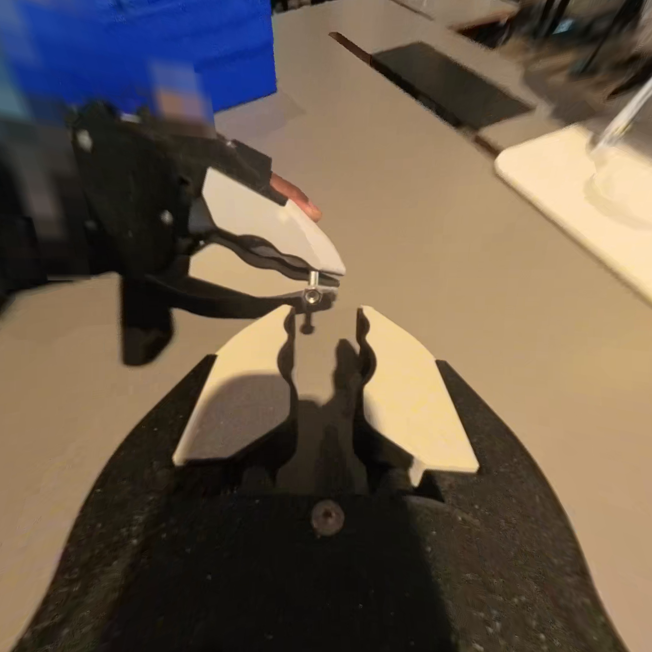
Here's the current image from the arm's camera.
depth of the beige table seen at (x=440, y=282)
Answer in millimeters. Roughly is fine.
225

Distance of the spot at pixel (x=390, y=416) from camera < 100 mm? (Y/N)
Y

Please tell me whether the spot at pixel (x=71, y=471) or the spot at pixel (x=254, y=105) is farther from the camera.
spot at pixel (x=254, y=105)

